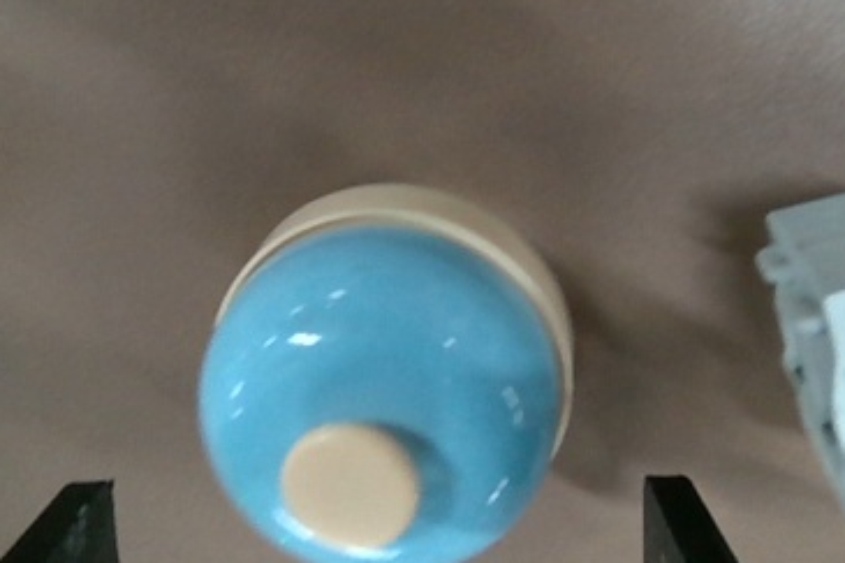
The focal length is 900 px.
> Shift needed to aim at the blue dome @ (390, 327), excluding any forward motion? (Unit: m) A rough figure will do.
Move the gripper 0.00m right and 0.04m up.
